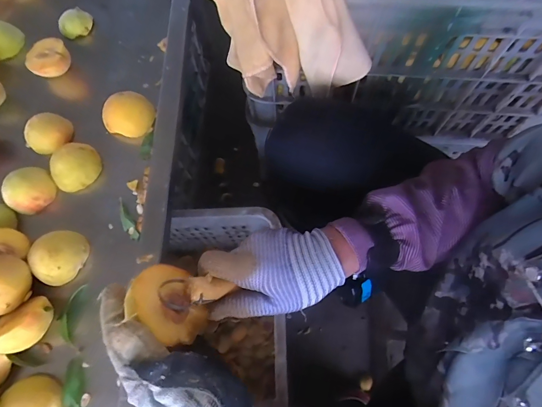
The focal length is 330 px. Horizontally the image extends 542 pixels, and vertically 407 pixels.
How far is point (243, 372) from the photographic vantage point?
0.670 m

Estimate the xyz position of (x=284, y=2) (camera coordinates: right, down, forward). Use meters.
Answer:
(0.013, -0.206, 0.336)

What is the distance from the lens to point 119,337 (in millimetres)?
235

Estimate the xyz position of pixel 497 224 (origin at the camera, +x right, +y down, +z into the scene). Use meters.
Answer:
(0.200, 0.018, 0.287)

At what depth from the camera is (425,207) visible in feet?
1.056

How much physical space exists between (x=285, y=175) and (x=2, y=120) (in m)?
0.451

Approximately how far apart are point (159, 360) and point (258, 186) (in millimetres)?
649

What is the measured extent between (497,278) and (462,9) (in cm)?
27.8

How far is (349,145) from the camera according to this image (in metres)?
0.383

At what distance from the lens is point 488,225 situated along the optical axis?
297 mm

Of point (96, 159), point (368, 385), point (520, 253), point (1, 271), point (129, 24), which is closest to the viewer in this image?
point (520, 253)

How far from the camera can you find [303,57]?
39.3 cm

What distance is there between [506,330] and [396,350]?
0.505 m

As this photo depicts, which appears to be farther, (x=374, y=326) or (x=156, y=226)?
(x=374, y=326)

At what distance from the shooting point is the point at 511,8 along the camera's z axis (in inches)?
13.43

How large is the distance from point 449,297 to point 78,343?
0.411 meters

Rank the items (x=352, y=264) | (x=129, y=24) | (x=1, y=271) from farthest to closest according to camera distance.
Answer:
(x=129, y=24), (x=1, y=271), (x=352, y=264)

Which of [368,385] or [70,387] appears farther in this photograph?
[368,385]

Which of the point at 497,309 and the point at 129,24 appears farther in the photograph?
the point at 129,24

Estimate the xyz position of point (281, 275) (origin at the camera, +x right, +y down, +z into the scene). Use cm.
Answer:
(0.9, 6.3, 28.8)

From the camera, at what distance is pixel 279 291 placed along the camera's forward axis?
288mm

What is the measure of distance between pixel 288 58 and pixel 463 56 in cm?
22.8

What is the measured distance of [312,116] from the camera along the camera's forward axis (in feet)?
1.264
